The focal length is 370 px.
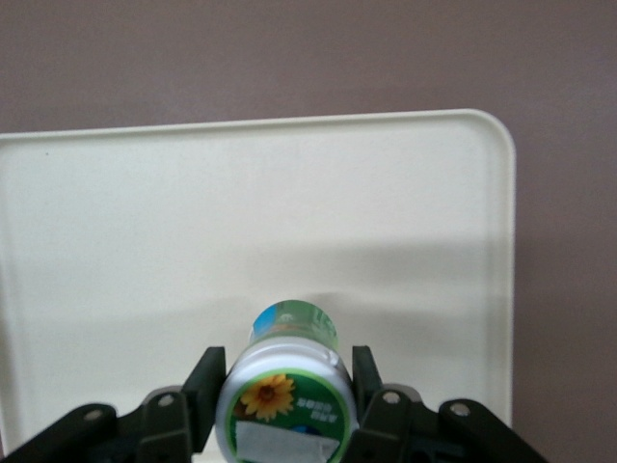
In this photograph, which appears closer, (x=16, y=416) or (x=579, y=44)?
(x=579, y=44)

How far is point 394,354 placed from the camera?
0.928 ft

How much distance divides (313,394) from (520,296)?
0.212 meters

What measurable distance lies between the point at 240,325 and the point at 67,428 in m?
0.190

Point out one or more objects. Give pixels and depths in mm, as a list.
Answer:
- tray (146, 241): 276 mm

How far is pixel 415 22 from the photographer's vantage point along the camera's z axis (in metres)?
0.257

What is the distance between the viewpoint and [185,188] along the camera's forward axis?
0.272m

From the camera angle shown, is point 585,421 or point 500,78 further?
point 585,421

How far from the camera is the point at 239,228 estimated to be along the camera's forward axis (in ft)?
0.900

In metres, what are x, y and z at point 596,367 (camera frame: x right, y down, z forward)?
(0.218, 0.105, 0.284)

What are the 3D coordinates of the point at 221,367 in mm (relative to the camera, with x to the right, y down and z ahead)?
(-35, 52, 141)

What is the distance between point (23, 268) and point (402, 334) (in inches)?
11.52

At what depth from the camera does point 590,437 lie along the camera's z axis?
0.951 ft

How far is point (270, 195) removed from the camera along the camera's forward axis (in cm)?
27.1

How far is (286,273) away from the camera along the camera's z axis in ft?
0.910

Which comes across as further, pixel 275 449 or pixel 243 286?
pixel 243 286

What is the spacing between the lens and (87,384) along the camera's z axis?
290mm

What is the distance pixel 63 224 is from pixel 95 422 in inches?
9.00
